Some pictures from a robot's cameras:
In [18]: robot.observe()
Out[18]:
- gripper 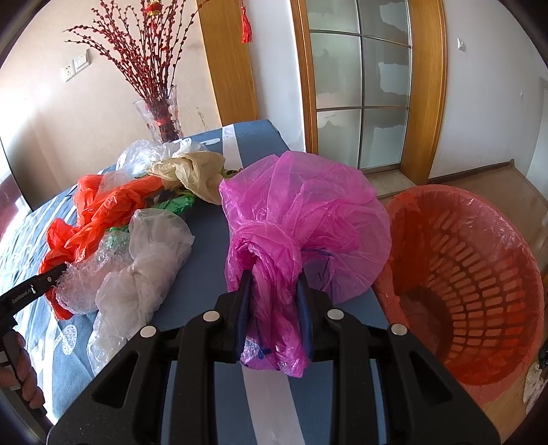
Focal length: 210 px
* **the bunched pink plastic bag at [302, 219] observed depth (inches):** 5.0
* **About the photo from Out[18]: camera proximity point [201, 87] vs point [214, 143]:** point [214, 143]
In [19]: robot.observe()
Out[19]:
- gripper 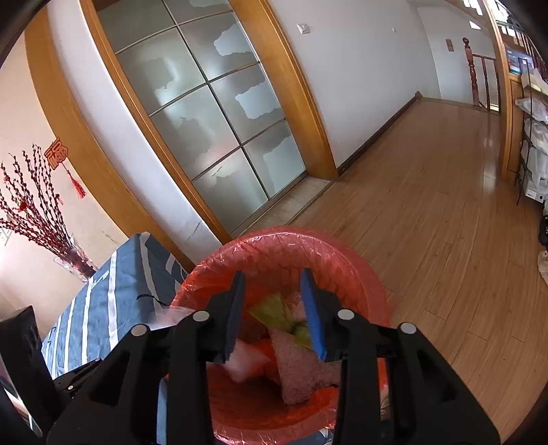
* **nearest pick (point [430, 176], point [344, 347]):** point [344, 347]
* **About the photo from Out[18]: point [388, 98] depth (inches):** 44.4
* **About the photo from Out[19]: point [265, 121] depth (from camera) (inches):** 56.6
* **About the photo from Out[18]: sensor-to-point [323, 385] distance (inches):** 3.9
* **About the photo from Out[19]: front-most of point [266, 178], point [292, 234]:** point [292, 234]
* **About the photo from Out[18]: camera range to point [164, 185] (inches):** 9.1
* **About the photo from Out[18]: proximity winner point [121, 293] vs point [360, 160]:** point [121, 293]
